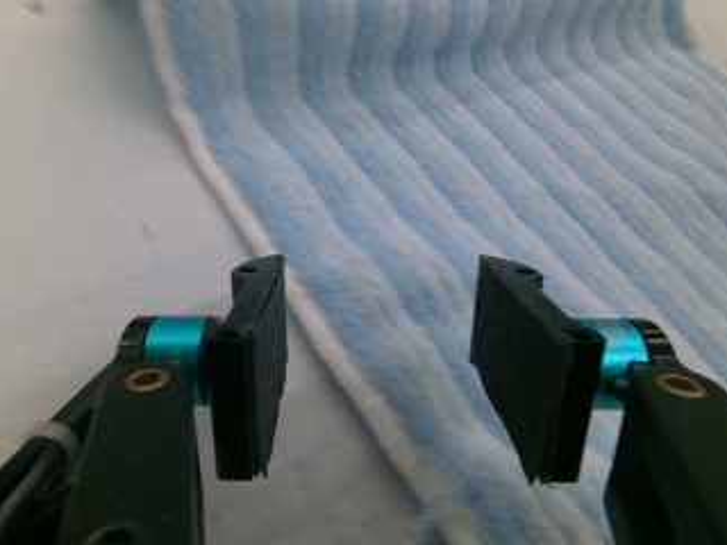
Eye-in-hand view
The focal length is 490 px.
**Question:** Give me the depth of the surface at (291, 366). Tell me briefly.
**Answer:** 115 mm, roughly.

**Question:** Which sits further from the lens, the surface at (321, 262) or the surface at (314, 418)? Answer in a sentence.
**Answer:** The surface at (321, 262) is the farther one.

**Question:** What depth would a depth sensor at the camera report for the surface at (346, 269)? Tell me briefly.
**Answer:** 134 mm or so.

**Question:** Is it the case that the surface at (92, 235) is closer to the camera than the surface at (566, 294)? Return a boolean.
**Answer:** True

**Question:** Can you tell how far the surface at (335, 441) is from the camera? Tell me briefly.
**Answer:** 108 mm.

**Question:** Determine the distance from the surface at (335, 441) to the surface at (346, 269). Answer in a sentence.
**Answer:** I get 46 mm.

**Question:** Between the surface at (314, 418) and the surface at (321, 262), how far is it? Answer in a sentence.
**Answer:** It's about 42 mm.

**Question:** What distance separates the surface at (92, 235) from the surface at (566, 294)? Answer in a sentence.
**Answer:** I'd say 128 mm.

